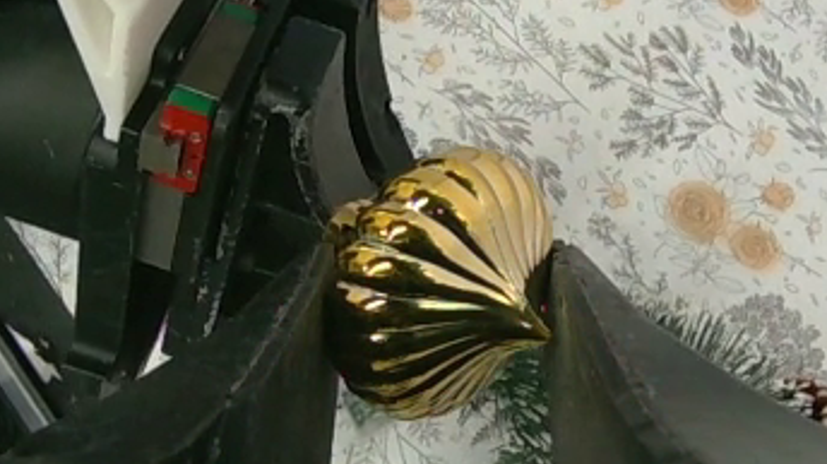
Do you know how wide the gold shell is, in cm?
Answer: 2.7 cm
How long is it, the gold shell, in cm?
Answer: 3.8 cm
